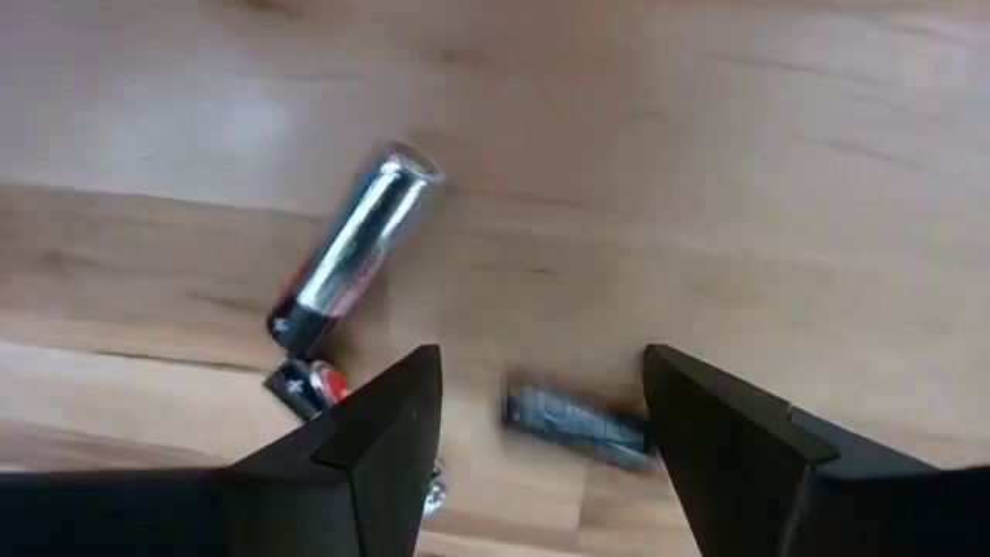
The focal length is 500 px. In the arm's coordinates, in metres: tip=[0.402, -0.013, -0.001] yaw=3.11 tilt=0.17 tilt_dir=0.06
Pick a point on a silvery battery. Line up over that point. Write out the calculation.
Silvery battery: pixel (348, 256)
Going straight down, the gripper lands at: (556, 345)
Gap right in the image ~ -0.043 m
Gap up in the image ~ 0.024 m
Image right, in the arm's axes = (cos(yaw), sin(yaw)) = (cos(3.11), sin(3.11)) = (-1.000, 0.032)
Image up, in the arm's axes = (-sin(yaw), cos(yaw)) = (-0.032, -1.000)
Move = gap right * image right + gap up * image up = -0.043 * (-1.000, 0.032) + 0.024 * (-0.032, -1.000) = (0.042, -0.025) m
Goal = tip + move = (0.402, -0.013) + (0.042, -0.025) = (0.444, -0.038) m
Distance to move = sqrt(0.042**2 + (-0.025)**2) = 0.049 m
Lined up already (within 0.02 m)? 0.049 >= 0.02, so no
